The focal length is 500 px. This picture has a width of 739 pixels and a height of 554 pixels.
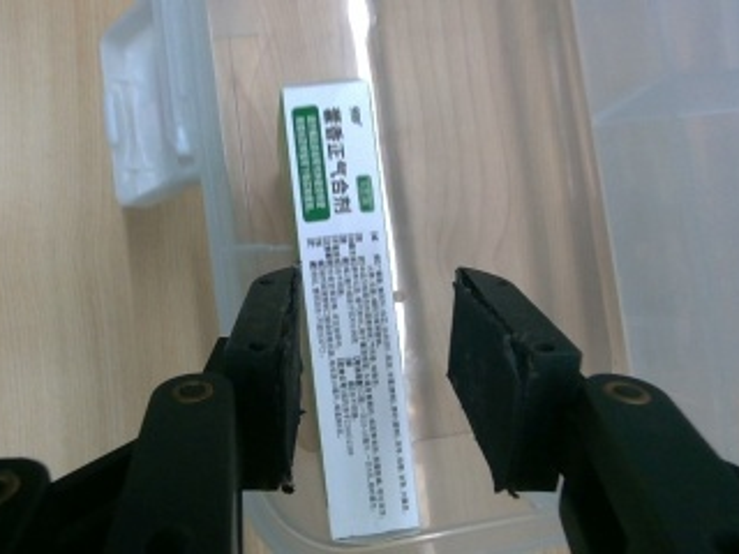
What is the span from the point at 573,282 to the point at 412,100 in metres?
0.126

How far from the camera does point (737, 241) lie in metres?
0.285

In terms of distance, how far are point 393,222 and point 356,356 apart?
4.53 inches

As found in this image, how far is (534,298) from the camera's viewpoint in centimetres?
26.4

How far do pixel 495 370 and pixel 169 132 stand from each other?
0.381ft

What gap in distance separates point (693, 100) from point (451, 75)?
0.137 m

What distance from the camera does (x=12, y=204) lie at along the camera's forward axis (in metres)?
0.224

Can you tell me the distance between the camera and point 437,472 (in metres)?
0.251

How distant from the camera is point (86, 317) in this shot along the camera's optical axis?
22.7 cm

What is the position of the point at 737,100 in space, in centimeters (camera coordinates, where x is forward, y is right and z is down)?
(29.0, 20.2, -9.8)

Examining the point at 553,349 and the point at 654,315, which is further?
the point at 654,315

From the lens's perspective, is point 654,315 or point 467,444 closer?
point 467,444

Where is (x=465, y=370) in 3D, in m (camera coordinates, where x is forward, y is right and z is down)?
(0.097, 0.018, 0.018)

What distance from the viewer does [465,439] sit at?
9.99 inches

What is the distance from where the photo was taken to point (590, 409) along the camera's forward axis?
69mm

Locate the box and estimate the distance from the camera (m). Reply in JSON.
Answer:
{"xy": [349, 301], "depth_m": 0.153}

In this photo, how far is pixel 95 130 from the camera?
0.762 feet

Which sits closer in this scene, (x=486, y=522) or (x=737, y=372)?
(x=486, y=522)
